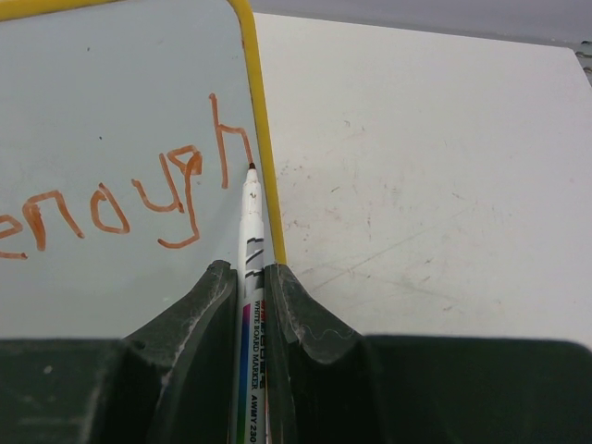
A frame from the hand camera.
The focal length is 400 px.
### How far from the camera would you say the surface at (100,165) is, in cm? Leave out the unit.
14.5

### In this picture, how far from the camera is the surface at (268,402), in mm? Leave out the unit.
101

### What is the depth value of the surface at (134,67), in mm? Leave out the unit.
135

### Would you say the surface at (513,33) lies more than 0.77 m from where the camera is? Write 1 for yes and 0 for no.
0

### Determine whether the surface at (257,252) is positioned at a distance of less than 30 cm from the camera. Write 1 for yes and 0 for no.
1

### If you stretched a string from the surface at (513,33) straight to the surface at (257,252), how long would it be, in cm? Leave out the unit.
53.6

